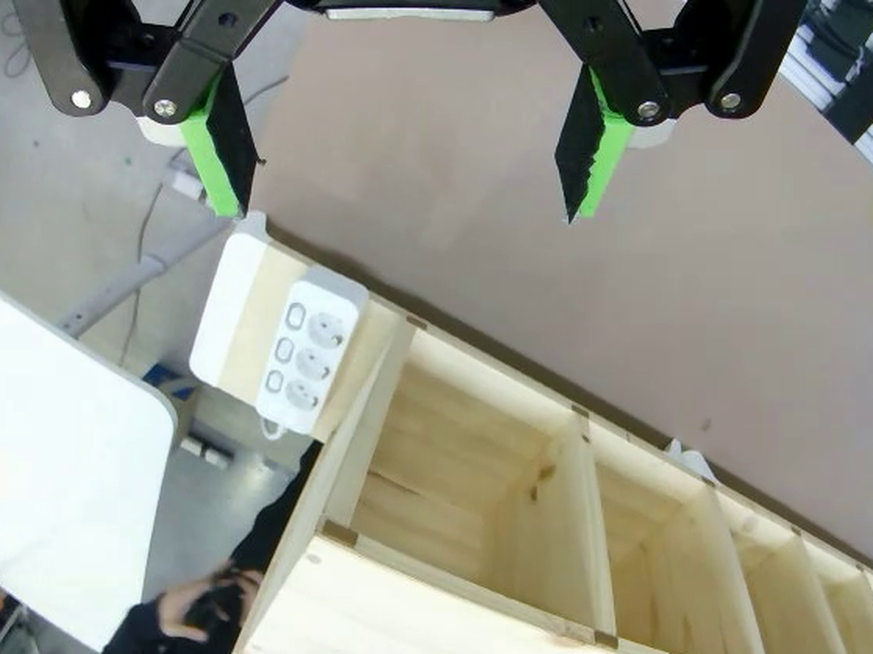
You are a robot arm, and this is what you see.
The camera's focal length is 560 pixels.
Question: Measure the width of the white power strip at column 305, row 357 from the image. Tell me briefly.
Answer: I'd estimate 0.068 m.

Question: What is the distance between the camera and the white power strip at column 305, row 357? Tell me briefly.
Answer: Roughly 0.547 m from the viewpoint.

